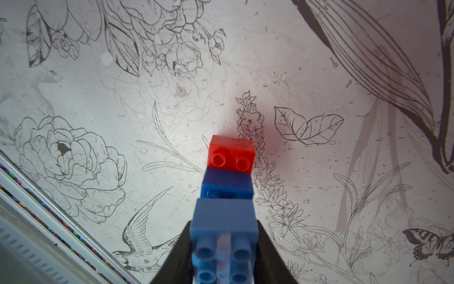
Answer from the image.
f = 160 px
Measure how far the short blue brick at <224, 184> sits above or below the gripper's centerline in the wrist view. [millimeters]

Up 22 mm.

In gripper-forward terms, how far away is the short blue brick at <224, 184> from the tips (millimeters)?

13 mm.

